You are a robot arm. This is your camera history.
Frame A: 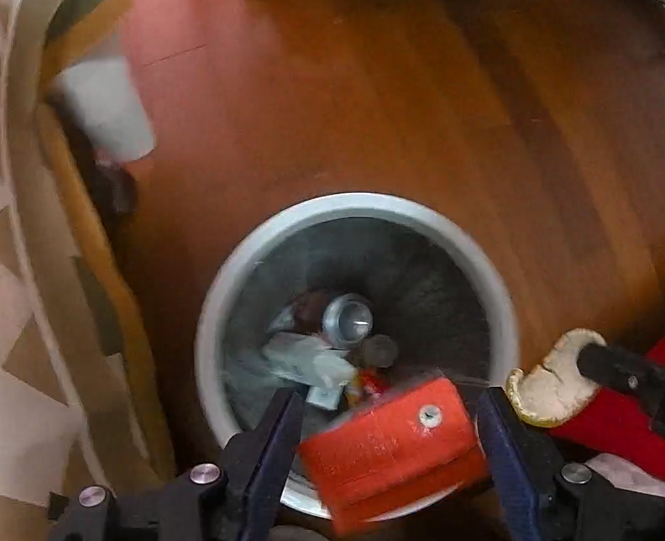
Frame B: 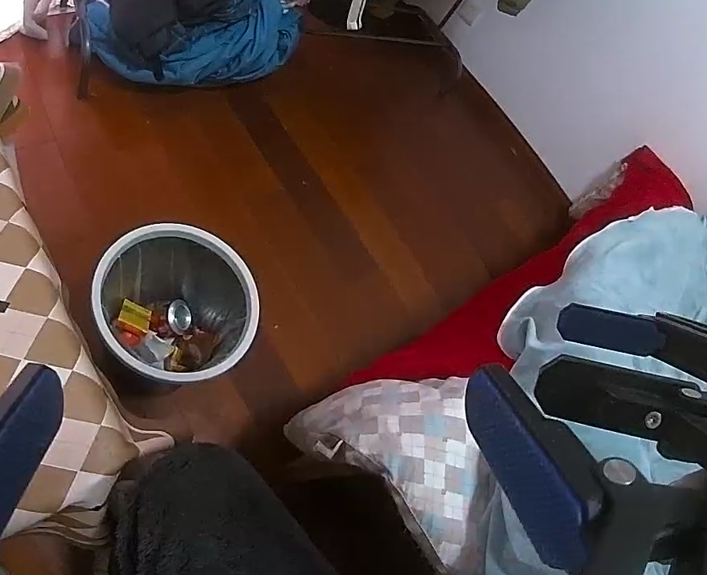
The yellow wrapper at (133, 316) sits 31 inches from the camera.
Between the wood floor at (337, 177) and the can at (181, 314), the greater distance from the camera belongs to the wood floor.
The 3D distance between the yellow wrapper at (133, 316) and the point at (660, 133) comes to 67 inches.
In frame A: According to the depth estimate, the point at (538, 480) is 3 inches from the camera.
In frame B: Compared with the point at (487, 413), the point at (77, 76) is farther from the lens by 38 inches.
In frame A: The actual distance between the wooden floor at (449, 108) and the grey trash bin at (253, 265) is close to 22 inches.
